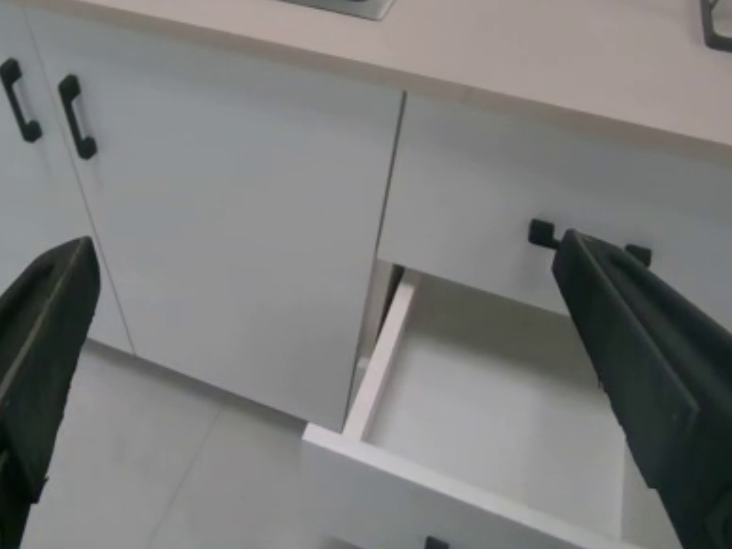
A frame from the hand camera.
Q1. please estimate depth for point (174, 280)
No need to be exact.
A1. around 85 cm

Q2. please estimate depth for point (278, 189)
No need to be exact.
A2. around 67 cm

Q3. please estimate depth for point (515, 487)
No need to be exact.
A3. around 73 cm

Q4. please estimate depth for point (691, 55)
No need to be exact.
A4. around 59 cm

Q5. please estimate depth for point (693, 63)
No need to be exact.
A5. around 58 cm

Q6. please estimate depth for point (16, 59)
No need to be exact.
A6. around 63 cm

